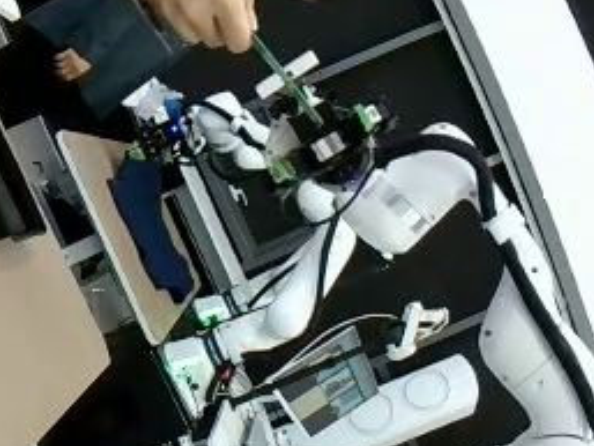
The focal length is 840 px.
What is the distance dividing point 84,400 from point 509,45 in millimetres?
3515

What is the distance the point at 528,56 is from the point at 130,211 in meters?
3.12

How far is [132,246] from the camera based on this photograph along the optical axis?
220.6 centimetres

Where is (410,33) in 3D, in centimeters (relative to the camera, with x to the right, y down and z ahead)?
(68.7, -114.8, 495.1)

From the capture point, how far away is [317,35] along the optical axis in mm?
4948

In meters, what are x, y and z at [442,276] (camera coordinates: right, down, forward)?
(0.888, 0.309, 5.053)

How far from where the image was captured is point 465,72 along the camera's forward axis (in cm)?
497.5

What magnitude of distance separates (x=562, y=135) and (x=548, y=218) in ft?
1.62

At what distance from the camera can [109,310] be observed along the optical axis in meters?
2.10

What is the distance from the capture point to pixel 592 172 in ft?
15.51

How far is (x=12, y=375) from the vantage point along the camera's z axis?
0.81 metres

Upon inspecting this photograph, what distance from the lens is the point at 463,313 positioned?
507.6 cm

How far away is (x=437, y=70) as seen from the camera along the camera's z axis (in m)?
4.99

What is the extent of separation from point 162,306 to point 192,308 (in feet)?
1.45

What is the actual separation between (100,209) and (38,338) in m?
1.13

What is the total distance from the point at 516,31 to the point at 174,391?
344.8 cm

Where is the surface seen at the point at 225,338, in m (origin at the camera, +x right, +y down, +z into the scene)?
(-0.187, 0.302, 2.177)

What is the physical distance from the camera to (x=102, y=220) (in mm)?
2022
